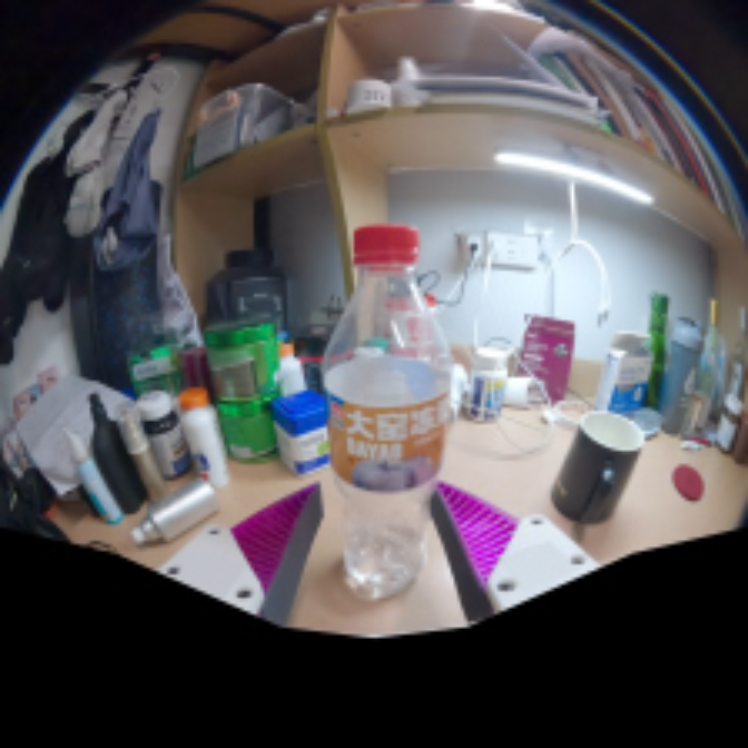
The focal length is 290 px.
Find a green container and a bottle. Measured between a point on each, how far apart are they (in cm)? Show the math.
Green container: at (242, 358), depth ≈ 30.5 cm
Bottle: at (392, 412), depth ≈ 10.8 cm
Offset in the image plane ≈ 16.0 cm
Depth offset = 30.5 − 10.8 = 19.7 cm
Straight-line distance = √(offset in the image plane² + depth offset²) = √(16.0² + 19.7²) = 25.4 cm
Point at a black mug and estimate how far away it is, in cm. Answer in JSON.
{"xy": [606, 449], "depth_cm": 20.1}
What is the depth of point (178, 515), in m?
0.21
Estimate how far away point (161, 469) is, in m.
0.28
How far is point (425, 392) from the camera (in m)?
0.11
